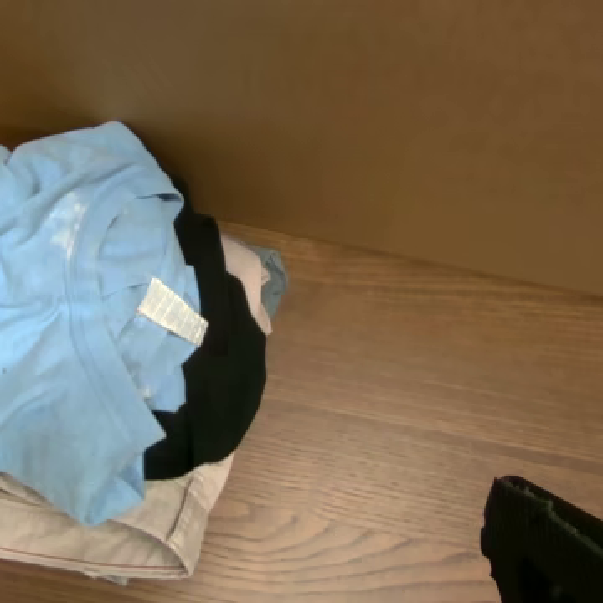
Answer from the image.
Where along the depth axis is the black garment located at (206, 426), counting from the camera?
The picture puts the black garment located at (206, 426) at a depth of 35.8 centimeters.
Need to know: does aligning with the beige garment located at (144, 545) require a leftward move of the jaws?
yes
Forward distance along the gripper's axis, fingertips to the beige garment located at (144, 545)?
The gripper's remaining advance to be level with the beige garment located at (144, 545) is 19.0 centimeters.
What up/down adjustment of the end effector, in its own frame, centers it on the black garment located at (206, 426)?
The TCP, moving up or down in the gripper frame to center on the black garment located at (206, 426), needs to go 15.8 centimeters down.
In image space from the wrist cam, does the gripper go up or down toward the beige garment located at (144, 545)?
Seen from the hand camera, aiming at the beige garment located at (144, 545) calls for a shift down.
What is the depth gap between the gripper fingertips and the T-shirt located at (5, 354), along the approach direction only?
To be level with the T-shirt located at (5, 354), the gripper must still advance 20.3 centimeters.
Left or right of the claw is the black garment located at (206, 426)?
In this image, the black garment located at (206, 426) sits on the gripper's left.
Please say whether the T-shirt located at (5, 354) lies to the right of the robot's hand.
no
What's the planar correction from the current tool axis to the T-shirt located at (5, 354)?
To line the gripper up with the T-shirt located at (5, 354) in its own frame, it should move 13.2 centimeters left and 9.6 centimeters down.
